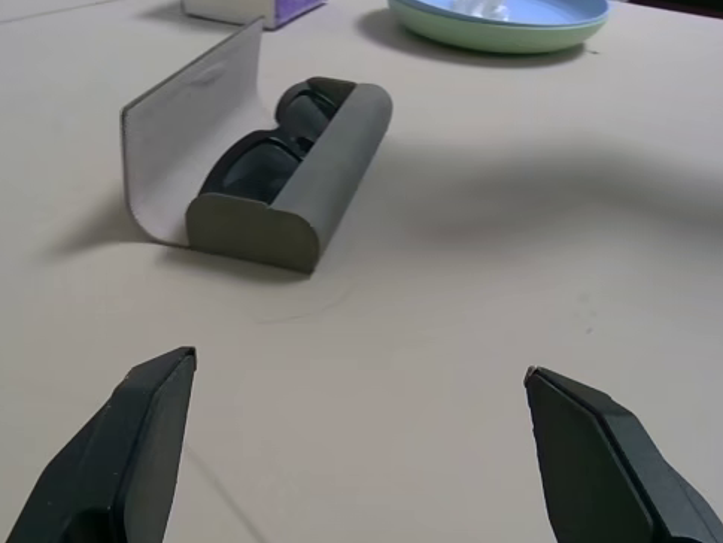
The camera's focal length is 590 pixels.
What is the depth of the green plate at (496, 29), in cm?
48.1
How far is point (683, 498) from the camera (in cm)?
8.1
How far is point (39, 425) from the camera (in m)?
0.193
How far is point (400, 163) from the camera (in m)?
0.325
